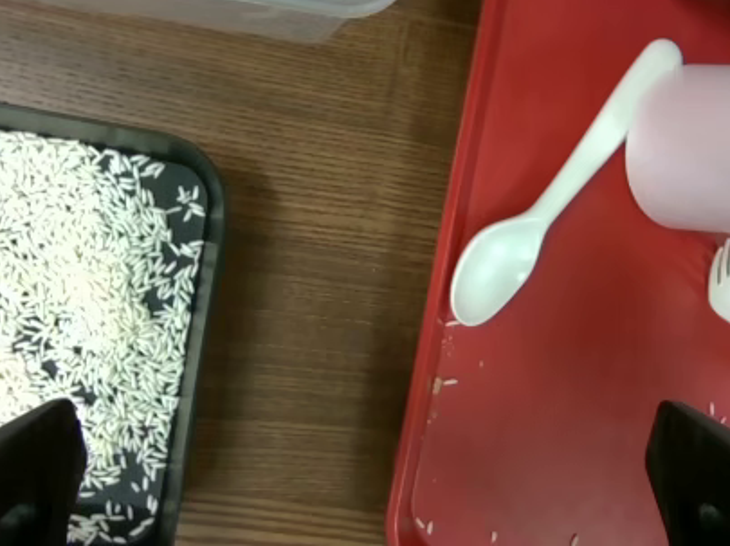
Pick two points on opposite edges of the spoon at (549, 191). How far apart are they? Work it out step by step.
Physical size: about 15.7 cm
Endpoints: (456, 316), (663, 39)
Size in pixels = sqrt((663 - 456)^2 + (316 - 39)^2) = 346 px
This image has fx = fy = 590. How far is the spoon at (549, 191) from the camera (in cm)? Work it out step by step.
Depth = focal length * physical size / size in pixels = 590 * 15.7 / 346 = 26.8 cm
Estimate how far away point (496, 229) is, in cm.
26.2
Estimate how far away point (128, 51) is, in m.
0.235
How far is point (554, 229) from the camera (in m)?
0.272
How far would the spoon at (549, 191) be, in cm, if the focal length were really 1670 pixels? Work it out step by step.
Depth = focal length * physical size / size in pixels = 1670 * 15.7 / 346 = 75.8 cm
